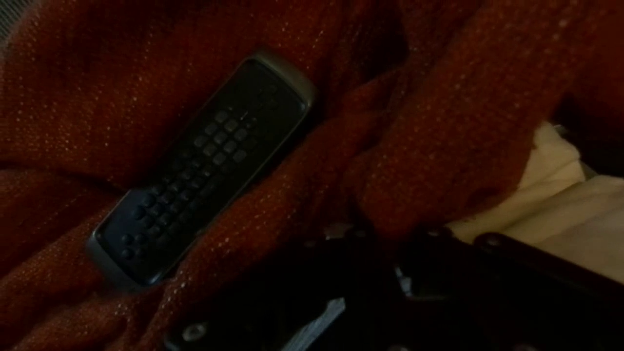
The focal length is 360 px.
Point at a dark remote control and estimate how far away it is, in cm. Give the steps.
Position in the image: (252, 115)
Edge pixels: (108, 278), (296, 69)
Span in pixels = sqrt((296 - 108)^2 + (278 - 69)^2) = 281 px
Actual span ≈ 15.2 cm
Distance = focal length * actual span / span in pixels = 360 * 15.2 / 281 = 19.5 cm
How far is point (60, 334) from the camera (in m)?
0.190
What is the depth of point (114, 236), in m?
0.196
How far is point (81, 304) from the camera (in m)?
0.194
